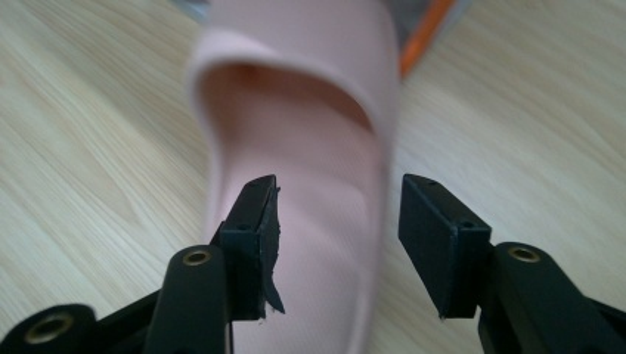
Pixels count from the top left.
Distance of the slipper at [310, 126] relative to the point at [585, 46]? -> Somewhere around 20.5 centimetres.
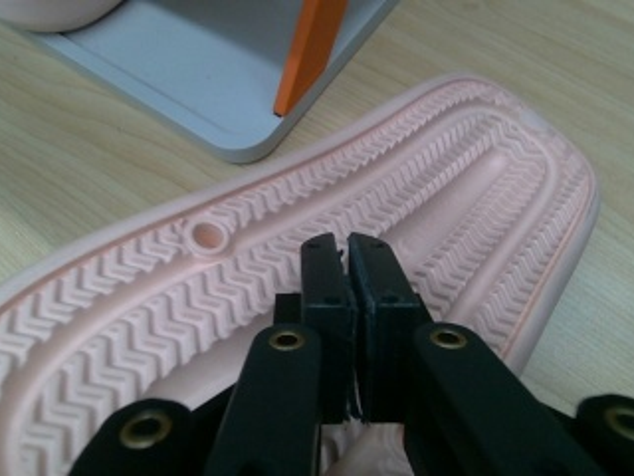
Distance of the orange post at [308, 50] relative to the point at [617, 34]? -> Somewhere around 18.2 centimetres.
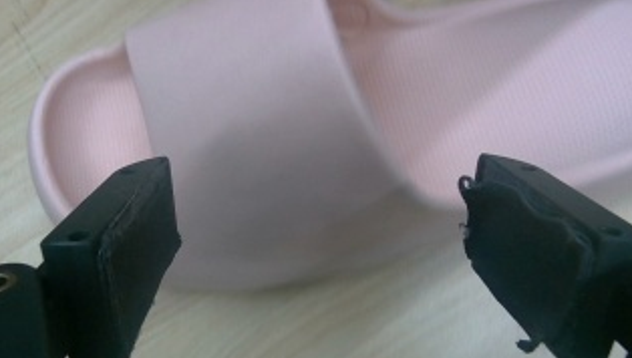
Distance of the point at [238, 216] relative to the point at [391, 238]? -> Somewhere around 6.1 centimetres.
